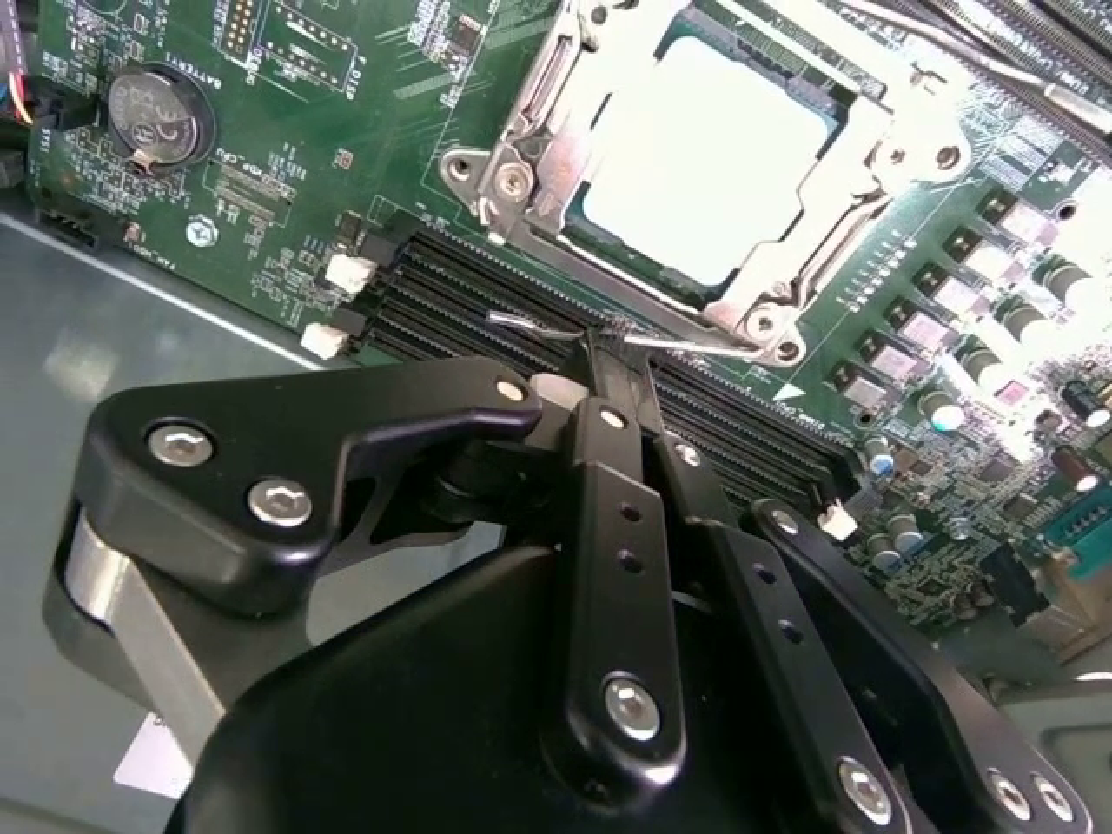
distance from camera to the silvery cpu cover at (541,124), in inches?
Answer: 5.9 in
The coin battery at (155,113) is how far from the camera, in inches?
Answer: 6.1 in
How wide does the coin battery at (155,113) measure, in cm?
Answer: 2.4 cm
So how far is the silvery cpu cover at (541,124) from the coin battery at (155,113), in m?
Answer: 0.088 m
